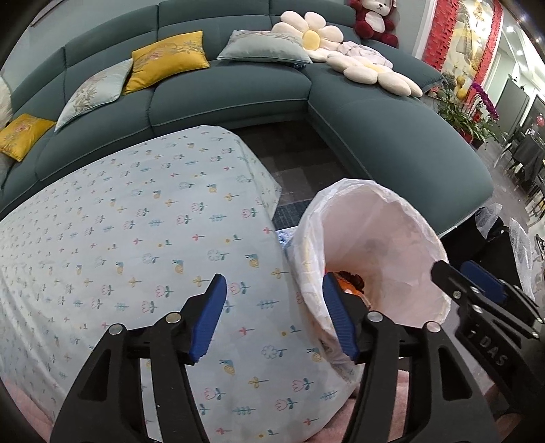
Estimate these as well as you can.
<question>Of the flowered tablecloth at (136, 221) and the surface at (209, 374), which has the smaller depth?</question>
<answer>the surface at (209, 374)</answer>
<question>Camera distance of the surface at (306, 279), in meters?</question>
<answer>0.22 m</answer>
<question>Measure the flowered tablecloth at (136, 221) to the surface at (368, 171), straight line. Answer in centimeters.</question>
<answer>61 cm</answer>
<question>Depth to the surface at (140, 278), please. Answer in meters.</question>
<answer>0.23 m</answer>
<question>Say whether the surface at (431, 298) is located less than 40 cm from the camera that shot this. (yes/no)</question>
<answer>yes</answer>
